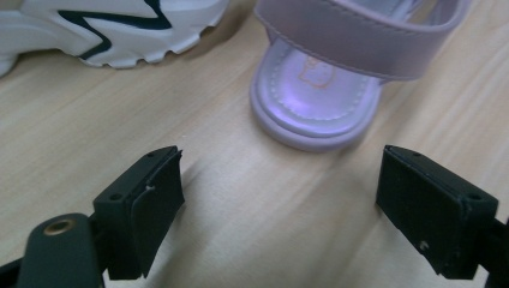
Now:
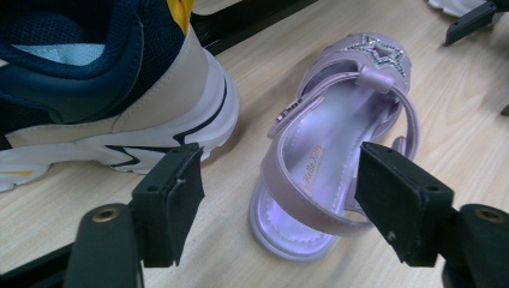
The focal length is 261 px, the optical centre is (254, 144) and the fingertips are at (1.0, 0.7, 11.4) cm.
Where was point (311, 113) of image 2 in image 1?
out of view
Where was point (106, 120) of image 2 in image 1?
out of view
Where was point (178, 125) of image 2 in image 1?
out of view
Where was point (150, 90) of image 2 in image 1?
out of view
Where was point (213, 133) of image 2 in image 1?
[198, 1]
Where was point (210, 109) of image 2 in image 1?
out of view
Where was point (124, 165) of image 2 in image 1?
[95, 53]
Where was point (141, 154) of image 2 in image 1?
[109, 29]
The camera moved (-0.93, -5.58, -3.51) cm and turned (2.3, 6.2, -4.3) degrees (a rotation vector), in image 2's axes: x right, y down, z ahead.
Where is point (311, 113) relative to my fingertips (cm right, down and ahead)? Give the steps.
Match in image 1: out of view, so can't triangulate
Estimated depth ≈ 15.9 cm
Right of the camera = (x - centre x) × depth / focal length = (311 - 254) × 15.9 / 261 = 3.5 cm
Down from the camera = (y - centre y) × depth / focal length = (113 - 144) × 15.9 / 261 = -1.9 cm
From the fingertips = (right, down, depth) - fingertips = (3.5, -1.9, 15.9) - (1.0, 0.7, 11.4) = (2.5, -2.6, 4.5) cm
If I closed now, would that point be between the fingertips? no
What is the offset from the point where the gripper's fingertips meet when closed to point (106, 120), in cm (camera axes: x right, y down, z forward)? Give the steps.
Match in image 1: out of view, so can't triangulate
Estimated depth ≈ 11.5 cm
Right of the camera = (x - centre x) × depth / focal length = (106 - 254) × 11.5 / 261 = -6.5 cm
Down from the camera = (y - centre y) × depth / focal length = (120 - 144) × 11.5 / 261 = -1.1 cm
From the fingertips = (right, down, depth) - fingertips = (-6.5, -1.1, 11.5) - (1.0, 0.7, 11.4) = (-7.5, -1.8, 0.1) cm
If I closed now, would that point be between the fingertips? no
